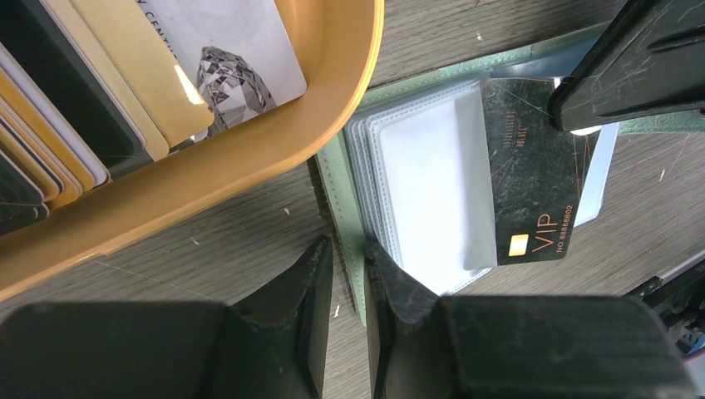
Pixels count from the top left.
[request] To push the black credit card near (539, 155) aside, should the gripper travel along the right or left part of the frame?
[reply] Right.
[request] In a 1x2 grid whose cells are indexed by increasing x, which cell contains the tan tray near (182, 184), column 1 or column 0?
[reply] Column 0.
